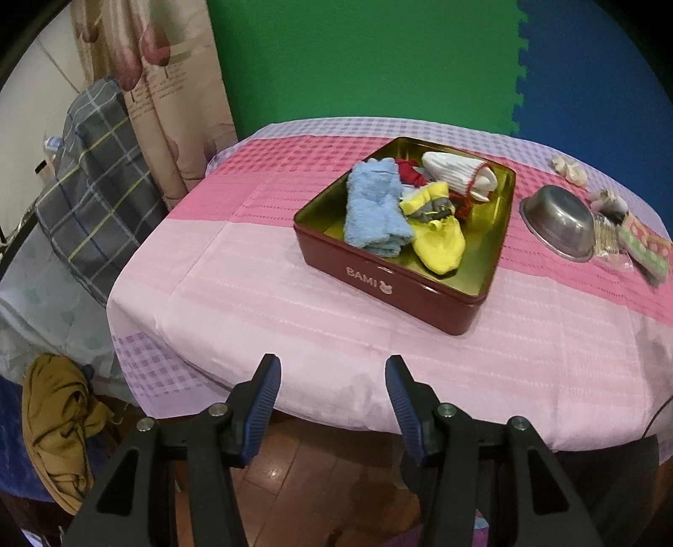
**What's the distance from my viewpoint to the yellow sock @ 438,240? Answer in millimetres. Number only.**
224

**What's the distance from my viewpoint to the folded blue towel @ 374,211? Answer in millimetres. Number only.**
239

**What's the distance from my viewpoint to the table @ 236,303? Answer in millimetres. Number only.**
246

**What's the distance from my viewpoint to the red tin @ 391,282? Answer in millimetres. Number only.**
195

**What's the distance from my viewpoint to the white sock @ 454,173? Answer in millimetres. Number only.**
247

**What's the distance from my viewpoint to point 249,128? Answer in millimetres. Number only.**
645

